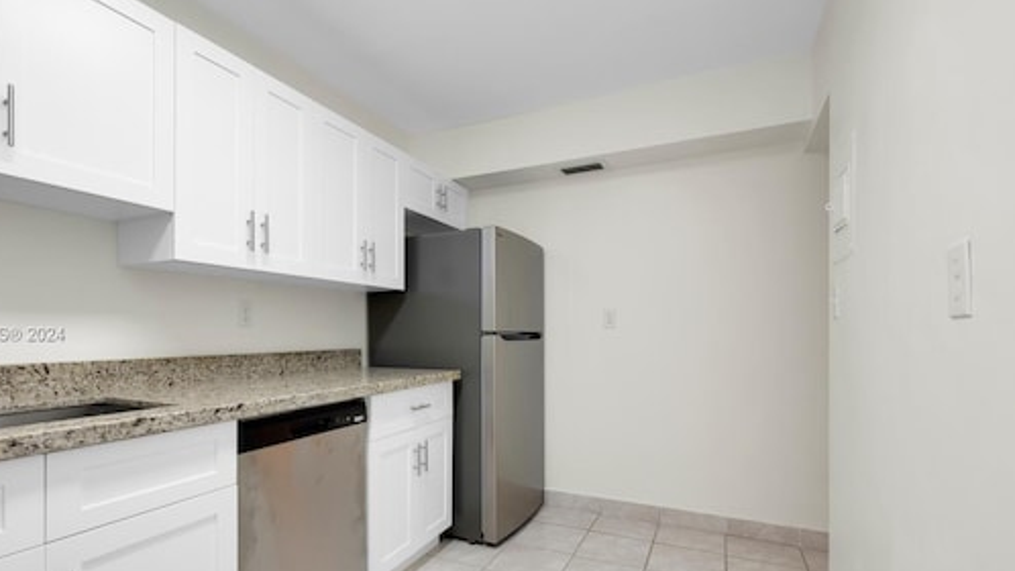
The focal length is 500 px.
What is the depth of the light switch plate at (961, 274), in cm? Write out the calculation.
Endpoints: (960, 241), (961, 319)
Real span ≈ 13.8 cm
Span in the image = sqrt((961 - 960)^2 + (319 - 241)^2) = 78 px
Depth = focal length * real span / span in the image = 500 * 13.8 / 78 = 88.5 cm
